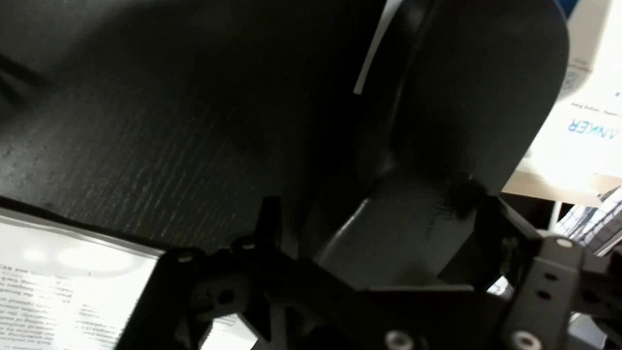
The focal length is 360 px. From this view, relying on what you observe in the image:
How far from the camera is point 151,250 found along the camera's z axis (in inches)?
7.39

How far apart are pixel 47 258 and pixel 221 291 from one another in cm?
11.8

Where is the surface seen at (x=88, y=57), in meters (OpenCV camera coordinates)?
(-0.087, -0.046, 0.138)

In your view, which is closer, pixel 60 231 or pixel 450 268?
pixel 60 231

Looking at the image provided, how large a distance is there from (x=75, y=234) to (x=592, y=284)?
0.21m

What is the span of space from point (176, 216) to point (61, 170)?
5.3 centimetres

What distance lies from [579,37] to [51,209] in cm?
24.7

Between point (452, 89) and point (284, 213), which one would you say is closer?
point (452, 89)

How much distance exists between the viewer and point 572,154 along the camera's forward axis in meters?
0.19

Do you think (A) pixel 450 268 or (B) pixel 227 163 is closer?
(B) pixel 227 163

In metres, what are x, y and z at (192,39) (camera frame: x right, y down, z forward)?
(-0.048, -0.055, 0.143)

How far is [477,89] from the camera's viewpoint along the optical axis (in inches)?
4.97

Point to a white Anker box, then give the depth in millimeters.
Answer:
[593,97], 170 millimeters

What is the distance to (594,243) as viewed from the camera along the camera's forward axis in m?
0.21

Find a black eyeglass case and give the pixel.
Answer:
(466, 97)

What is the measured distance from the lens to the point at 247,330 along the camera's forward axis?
0.768ft

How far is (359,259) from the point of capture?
16.1cm

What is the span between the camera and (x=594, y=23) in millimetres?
151

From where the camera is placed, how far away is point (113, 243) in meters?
0.18
